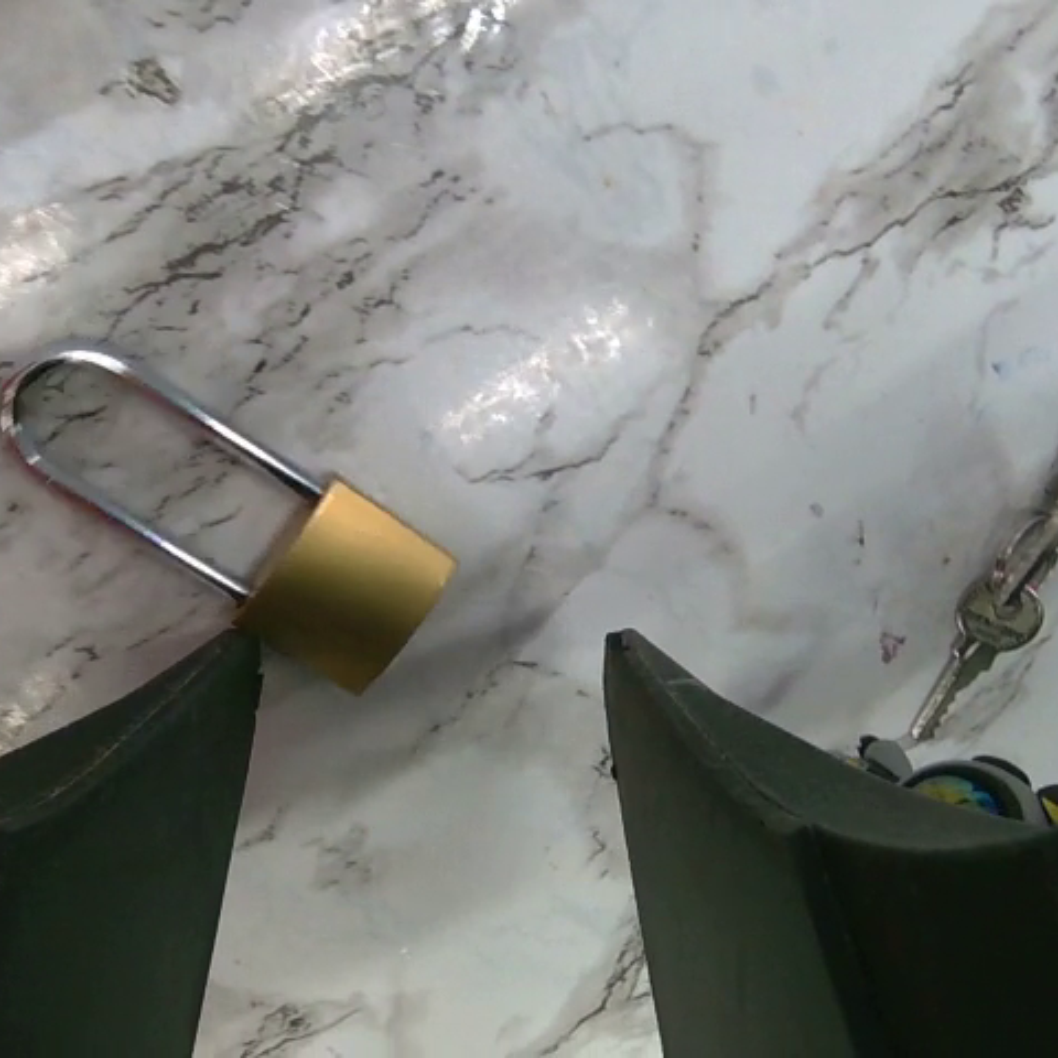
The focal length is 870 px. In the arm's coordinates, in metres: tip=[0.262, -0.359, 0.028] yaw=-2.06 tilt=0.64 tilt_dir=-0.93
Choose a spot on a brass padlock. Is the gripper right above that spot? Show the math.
Brass padlock: pixel (351, 583)
Where the gripper would land: (412, 621)
Error right in the picture ≈ -0.013 m
Error up in the picture ≈ 0.014 m
Picture right, in the arm's axes = (cos(yaw), sin(yaw)) = (cos(-2.06), sin(-2.06)) = (-0.470, -0.883)
Picture up, in the arm's axes = (-sin(yaw), cos(yaw)) = (0.883, -0.470)
Move = error right · picture right + error up · picture up = -0.013 · (-0.470, -0.883) + 0.014 · (0.883, -0.470) = (0.018, 0.005) m
Target = tip + move = (0.262, -0.359) + (0.018, 0.005) = (0.280, -0.354) m
Distance to move = √(0.018² + 0.005²) = 0.019 m
Lined up (within 0.02 m)? 0.019 < 0.02, so yes
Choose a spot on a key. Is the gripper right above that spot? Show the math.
Key: pixel (992, 627)
Where the gripper would land: (412, 621)
Error right in the picture ≈ 0.138 m
Error up in the picture ≈ -0.017 m
Picture right, in the arm's axes = (cos(yaw), sin(yaw)) = (cos(-2.06), sin(-2.06)) = (-0.470, -0.883)
Picture up, in the arm's axes = (-sin(yaw), cos(yaw)) = (0.883, -0.470)
Move = error right · picture right + error up · picture up = 0.138 · (-0.470, -0.883) + (-0.017) · (0.883, -0.470) = (-0.080, -0.114) m
Target = tip + move = (0.262, -0.359) + (-0.080, -0.114) = (0.182, -0.473) m
Distance to move = √((-0.080)² + (-0.114)²) = 0.139 m
Lined up (within 0.02 m)? 0.139 ≥ 0.02, so no
